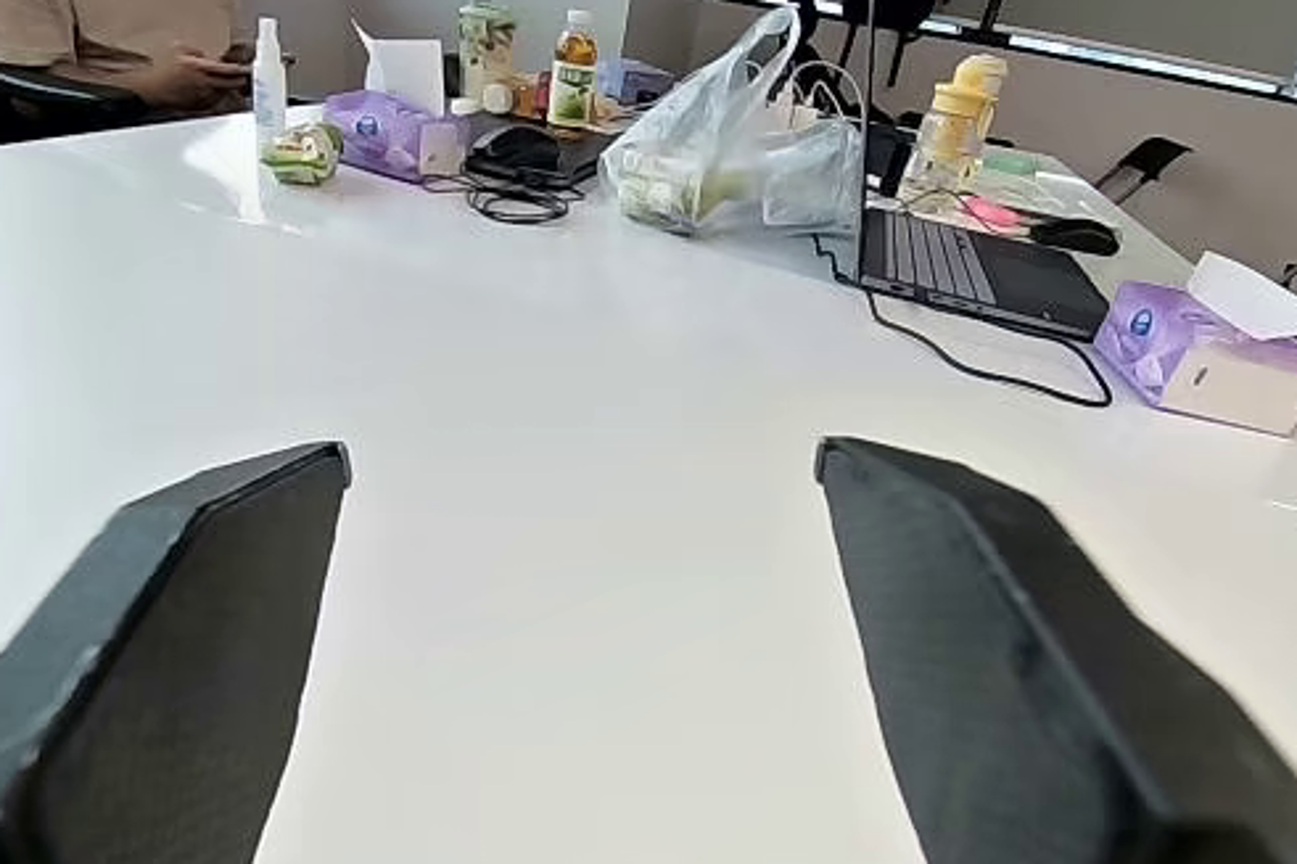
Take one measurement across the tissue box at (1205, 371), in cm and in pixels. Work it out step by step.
Physical size ≈ 7.0 cm
Endpoints: (1186, 413), (1229, 319)
Size in pixels = √((1229 − 1186)² + (413 − 319)²) = 103 px
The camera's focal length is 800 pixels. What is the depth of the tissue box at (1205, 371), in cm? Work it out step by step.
Distance = focal length × physical size / size in pixels = 800 × 7.0 / 103 = 54.4 cm
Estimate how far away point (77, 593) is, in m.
0.06
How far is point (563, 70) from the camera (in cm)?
98.9
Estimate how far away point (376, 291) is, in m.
0.55
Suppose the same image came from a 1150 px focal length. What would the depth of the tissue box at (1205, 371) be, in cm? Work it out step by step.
Distance = focal length × physical size / size in pixels = 1150 × 7.0 / 103 = 78.2 cm
